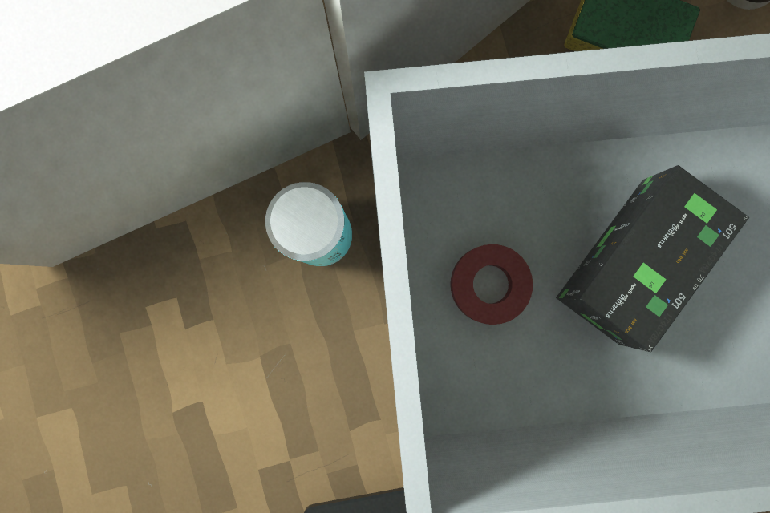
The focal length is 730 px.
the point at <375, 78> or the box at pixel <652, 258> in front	the point at <375, 78>
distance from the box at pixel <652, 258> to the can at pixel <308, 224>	25.5 cm
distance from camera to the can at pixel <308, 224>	48.9 cm
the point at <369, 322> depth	62.0 cm
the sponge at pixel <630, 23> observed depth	59.8 cm
